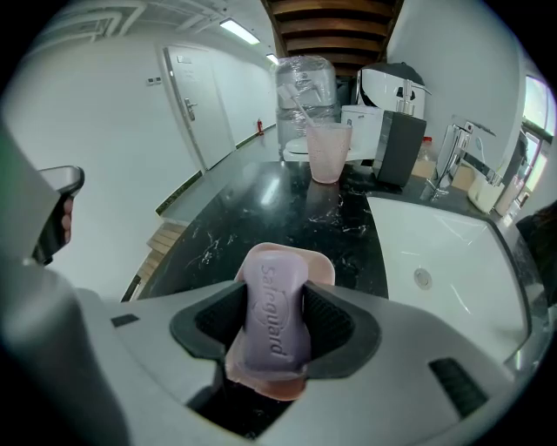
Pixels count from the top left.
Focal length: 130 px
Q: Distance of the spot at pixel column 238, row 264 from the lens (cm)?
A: From the viewpoint of this photo, the spot at pixel column 238, row 264 is 14.0 cm away.
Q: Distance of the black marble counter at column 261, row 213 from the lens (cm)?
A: From the viewpoint of this photo, the black marble counter at column 261, row 213 is 19.4 cm away.
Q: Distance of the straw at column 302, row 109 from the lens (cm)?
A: From the viewpoint of this photo, the straw at column 302, row 109 is 17.1 cm away.
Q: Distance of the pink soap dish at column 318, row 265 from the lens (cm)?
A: From the viewpoint of this photo, the pink soap dish at column 318, row 265 is 11.7 cm away.
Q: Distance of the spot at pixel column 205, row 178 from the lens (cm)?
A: From the viewpoint of this photo, the spot at pixel column 205, row 178 is 177.4 cm away.
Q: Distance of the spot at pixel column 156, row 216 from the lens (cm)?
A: From the viewpoint of this photo, the spot at pixel column 156, row 216 is 119.5 cm away.
